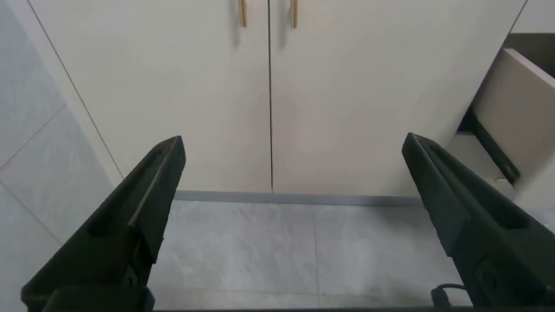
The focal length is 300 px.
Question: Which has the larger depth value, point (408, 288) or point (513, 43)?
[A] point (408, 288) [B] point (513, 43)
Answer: A

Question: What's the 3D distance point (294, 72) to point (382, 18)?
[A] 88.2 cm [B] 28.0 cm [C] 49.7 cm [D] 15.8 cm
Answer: D

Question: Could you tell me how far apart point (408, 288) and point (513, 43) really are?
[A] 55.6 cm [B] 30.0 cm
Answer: A

